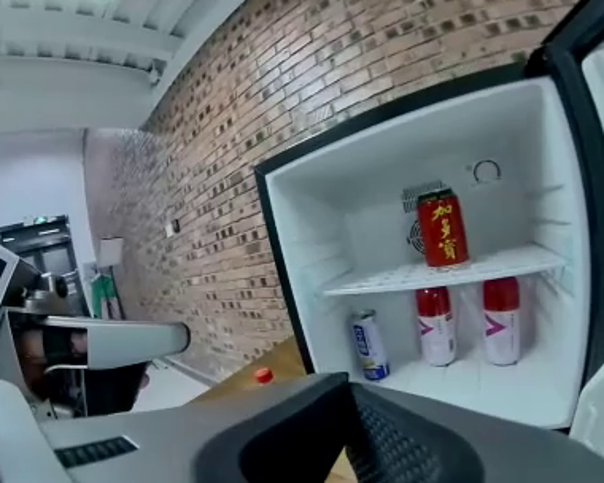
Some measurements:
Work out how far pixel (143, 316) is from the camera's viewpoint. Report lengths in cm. 298.5 cm
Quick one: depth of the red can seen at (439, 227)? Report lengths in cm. 29.7 cm
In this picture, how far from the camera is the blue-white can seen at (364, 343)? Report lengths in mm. 403 mm
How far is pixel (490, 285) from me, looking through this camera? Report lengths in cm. 32.8 cm
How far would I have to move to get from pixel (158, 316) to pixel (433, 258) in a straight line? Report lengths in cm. 298.4 cm
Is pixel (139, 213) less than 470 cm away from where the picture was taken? Yes
